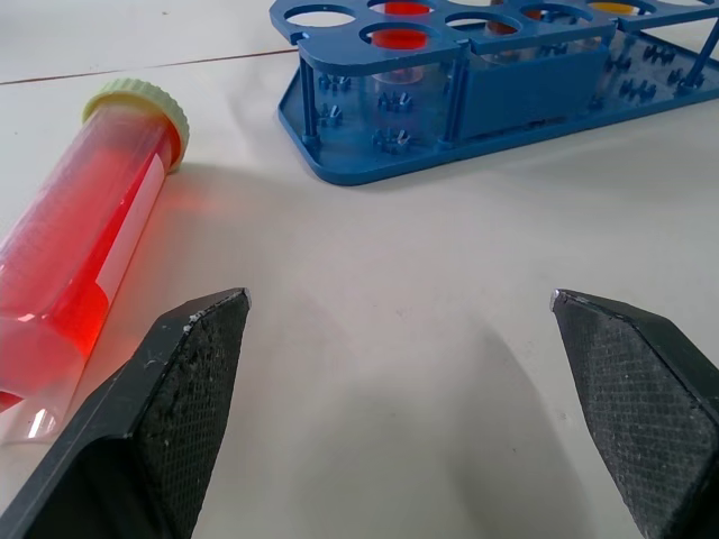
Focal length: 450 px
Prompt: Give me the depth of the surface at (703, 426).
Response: 0.058 m

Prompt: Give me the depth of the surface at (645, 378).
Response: 0.068 m

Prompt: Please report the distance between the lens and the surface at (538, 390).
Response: 0.111 m

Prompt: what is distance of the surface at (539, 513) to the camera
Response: 0.091 m

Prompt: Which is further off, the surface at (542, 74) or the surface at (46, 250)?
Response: the surface at (542, 74)

